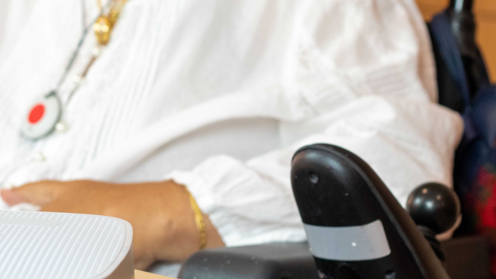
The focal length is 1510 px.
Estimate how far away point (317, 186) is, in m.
1.106
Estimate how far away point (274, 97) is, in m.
1.380
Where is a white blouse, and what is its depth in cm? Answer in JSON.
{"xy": [158, 74], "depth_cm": 143.7}
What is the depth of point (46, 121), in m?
1.457
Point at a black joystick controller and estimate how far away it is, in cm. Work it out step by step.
Position in the image: (434, 213)
Opposite edges: (428, 182), (444, 259)
Apparent size = sqrt((444 - 428)^2 + (259 - 182)^2) = 79 px
True size: about 6.3 cm
Depth = focal length * true size / apparent size = 1510 * 6.3 / 79 = 120.4 cm
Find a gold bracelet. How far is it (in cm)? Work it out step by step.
Position in the image: (198, 220)
Opposite edges: (187, 189), (205, 247)
Apparent size = sqrt((205 - 187)^2 + (247 - 189)^2) = 61 px
True size: about 5.3 cm
Depth = focal length * true size / apparent size = 1510 * 5.3 / 61 = 131.2 cm
